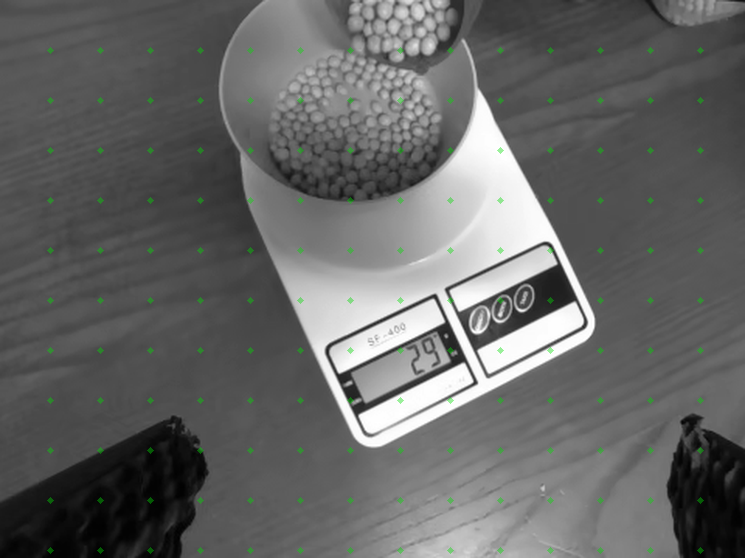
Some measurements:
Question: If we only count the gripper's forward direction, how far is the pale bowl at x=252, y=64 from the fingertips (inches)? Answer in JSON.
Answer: {"answer_in": 7.7}

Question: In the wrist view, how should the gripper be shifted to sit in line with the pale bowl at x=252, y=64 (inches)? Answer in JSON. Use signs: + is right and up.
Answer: {"right_in": -3.6, "up_in": 2.3}

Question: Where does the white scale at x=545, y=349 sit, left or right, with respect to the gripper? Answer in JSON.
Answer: {"answer": "right"}

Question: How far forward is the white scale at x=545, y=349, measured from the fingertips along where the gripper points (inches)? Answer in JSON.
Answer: {"answer_in": 6.8}

